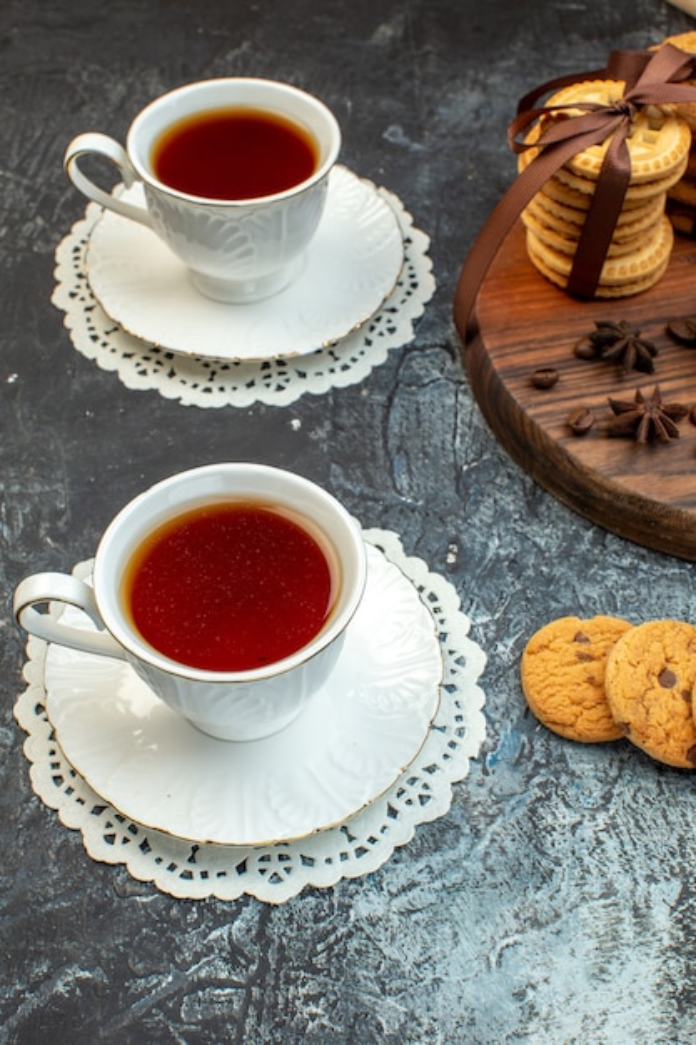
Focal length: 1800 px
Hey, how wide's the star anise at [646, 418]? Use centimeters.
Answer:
2.8 cm
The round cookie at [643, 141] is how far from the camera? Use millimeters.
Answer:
733 mm
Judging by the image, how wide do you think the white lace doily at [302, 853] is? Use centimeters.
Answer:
14.5 cm
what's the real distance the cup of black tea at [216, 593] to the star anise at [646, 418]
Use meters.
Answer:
0.205 m
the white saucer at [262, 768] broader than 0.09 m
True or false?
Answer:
true
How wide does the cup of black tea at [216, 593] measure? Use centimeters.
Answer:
9.2 cm
